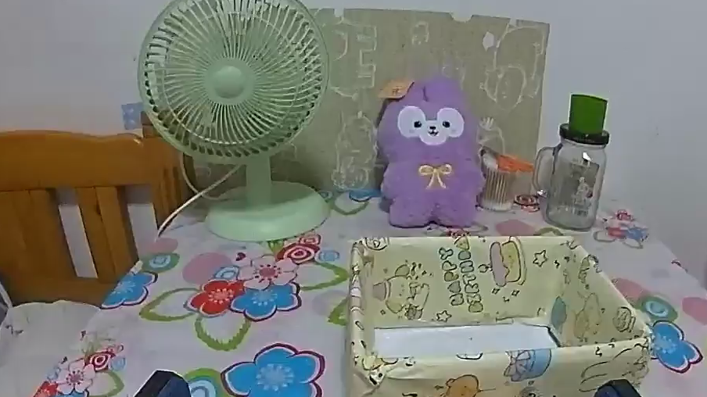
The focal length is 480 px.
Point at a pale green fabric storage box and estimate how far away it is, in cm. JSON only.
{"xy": [424, 279], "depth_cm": 40.6}
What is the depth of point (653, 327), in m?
0.444
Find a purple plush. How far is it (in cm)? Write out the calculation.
Position in the image: (432, 180)
Opposite edges: (384, 156), (479, 149)
Size in pixels = sqrt((479 - 384)^2 + (156 - 149)^2) = 95 px
Actual size: about 13.1 cm
Distance from the camera = focal length * actual size / size in pixels = 480 * 13.1 / 95 = 66.2 cm
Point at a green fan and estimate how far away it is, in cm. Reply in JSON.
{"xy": [233, 60], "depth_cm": 45.9}
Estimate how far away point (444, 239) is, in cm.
39.7
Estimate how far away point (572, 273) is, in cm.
38.8
